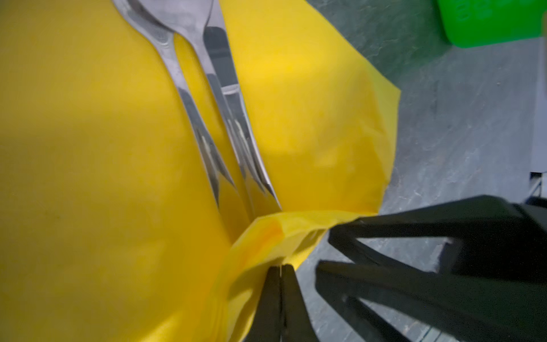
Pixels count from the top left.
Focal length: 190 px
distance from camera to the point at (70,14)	6.9 cm
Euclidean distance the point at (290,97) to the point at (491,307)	10.9 cm
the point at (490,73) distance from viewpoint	24.2 cm
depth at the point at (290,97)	11.3 cm
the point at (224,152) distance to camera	9.9 cm
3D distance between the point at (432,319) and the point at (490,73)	32.6 cm
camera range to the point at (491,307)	5.4 cm
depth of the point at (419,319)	6.3 cm
